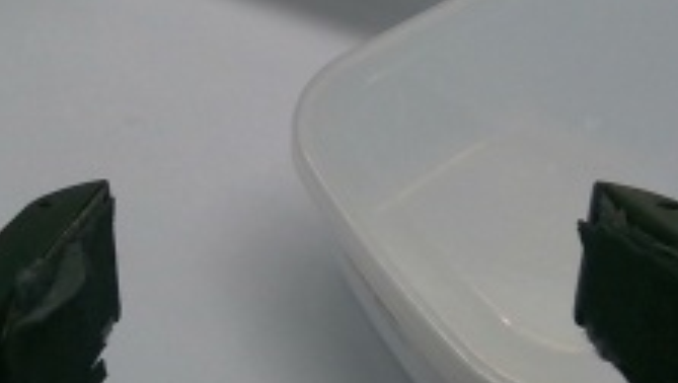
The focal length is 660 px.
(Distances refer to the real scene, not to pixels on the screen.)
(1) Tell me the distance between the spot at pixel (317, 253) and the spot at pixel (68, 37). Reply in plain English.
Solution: The distance separating the spot at pixel (317, 253) and the spot at pixel (68, 37) is roughly 0.177 m.
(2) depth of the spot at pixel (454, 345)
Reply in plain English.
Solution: The z-distance from the camera to the spot at pixel (454, 345) is 0.130 m.
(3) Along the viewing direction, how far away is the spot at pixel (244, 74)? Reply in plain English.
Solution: The camera sees the spot at pixel (244, 74) at a depth of 0.277 m.
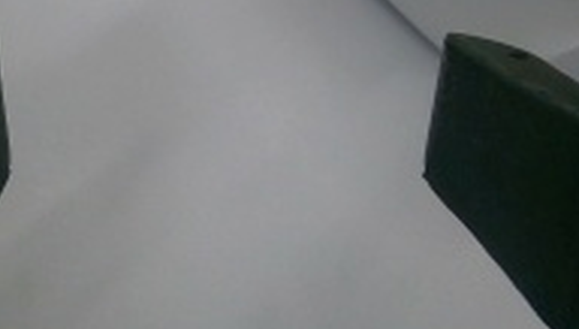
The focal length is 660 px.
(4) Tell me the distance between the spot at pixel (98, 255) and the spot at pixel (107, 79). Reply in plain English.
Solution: The distance separating the spot at pixel (98, 255) and the spot at pixel (107, 79) is roughly 0.047 m.
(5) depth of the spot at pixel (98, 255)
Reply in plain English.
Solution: The z-distance from the camera to the spot at pixel (98, 255) is 0.158 m.
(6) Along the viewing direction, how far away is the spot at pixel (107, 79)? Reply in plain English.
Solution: The camera sees the spot at pixel (107, 79) at a depth of 0.171 m.
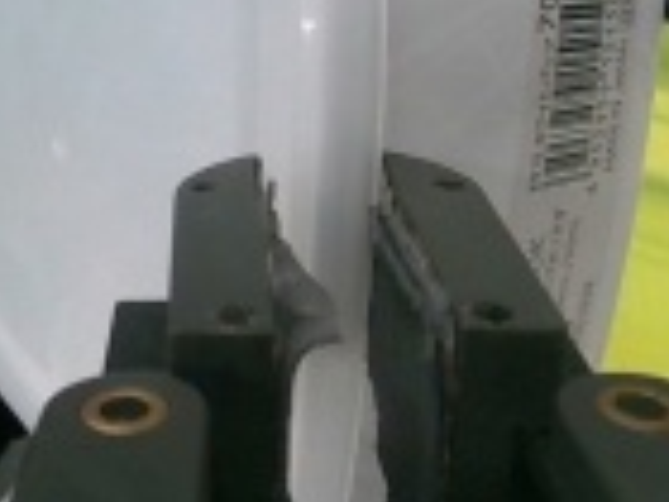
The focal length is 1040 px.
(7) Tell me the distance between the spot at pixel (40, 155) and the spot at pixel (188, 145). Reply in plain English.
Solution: The distance separating the spot at pixel (40, 155) and the spot at pixel (188, 145) is roughly 0.053 m.
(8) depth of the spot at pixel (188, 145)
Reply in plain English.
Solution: The z-distance from the camera to the spot at pixel (188, 145) is 0.134 m.
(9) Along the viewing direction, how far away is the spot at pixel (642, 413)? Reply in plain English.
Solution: The camera sees the spot at pixel (642, 413) at a depth of 0.074 m.
